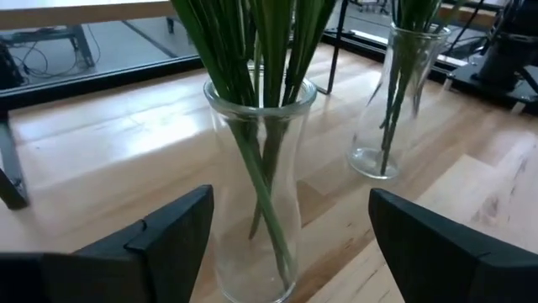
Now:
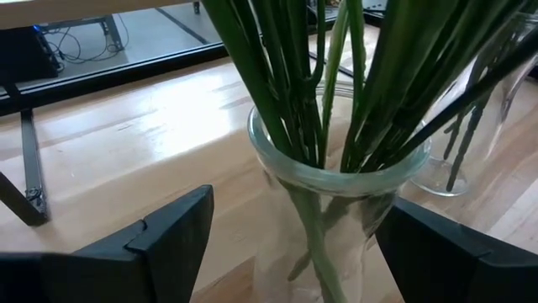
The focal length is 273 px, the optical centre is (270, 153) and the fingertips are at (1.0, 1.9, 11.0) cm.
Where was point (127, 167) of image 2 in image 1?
[102, 160]
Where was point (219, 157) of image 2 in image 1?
[186, 154]
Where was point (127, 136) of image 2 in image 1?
[102, 135]
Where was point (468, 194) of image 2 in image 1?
[398, 177]
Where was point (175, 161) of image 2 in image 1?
[146, 156]
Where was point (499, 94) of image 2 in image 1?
[410, 91]
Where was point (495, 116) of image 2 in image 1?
[410, 111]
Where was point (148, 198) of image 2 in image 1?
[121, 186]
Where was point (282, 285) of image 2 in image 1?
[244, 245]
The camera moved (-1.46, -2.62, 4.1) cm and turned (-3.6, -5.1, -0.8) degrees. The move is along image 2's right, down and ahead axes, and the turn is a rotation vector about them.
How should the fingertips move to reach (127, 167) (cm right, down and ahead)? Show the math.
In image 1: (102, 160)
Lens distortion: small
Without the rotation = (102, 160) rotated by (3.6, 5.1, 0.8) degrees = (134, 141)
Disparity in y = 141 − 167 = -26 px
Pixels from centre = 141 − 153 = -12 px
Depth = (focal length × move down − pixels from centre × move ahead) ÷ disparity = (273 × (-2.62) − (-12) × 4.1) ÷ (-26) = (-715.26 − (-49.2)) ÷ (-26) = -666.06 ÷ (-26) = 25.6 cm
Right of the camera ≈ -13.6 cm
Down from the camera ≈ 1.3 cm
From the fingertips = (right, down, depth) − fingertips = (-13.6, 1.3, 25.6) − (1.0, 1.9, 11.0) = (-14.6, -0.6, 14.6) cm
Would the fingertips close on that exact spot? no
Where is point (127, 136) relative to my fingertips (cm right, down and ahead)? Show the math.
In image 1: (102, 135)
Lens distortion: small
Without the rotation = (102, 135) rotated by (3.6, 5.1, 0.8) degrees = (133, 117)
Disparity in y = 117 − 136 = -19 px
Pixels from centre = 117 − 153 = -36 px
Depth = (focal length × move down − pixels from centre × move ahead) ÷ disparity = (273 × (-2.62) − (-36) × 4.1) ÷ (-19) = (-715.26 − (-147.6)) ÷ (-19) = -567.66 ÷ (-19) = 29.9 cm
Right of the camera ≈ -15.9 cm
Down from the camera ≈ -1.9 cm
From the fingertips = (right, down, depth) − fingertips = (-15.9, -1.9, 29.9) − (1.0, 1.9, 11.0) = (-16.9, -3.8, 18.9) cm
Would the fingertips close on that exact spot? no
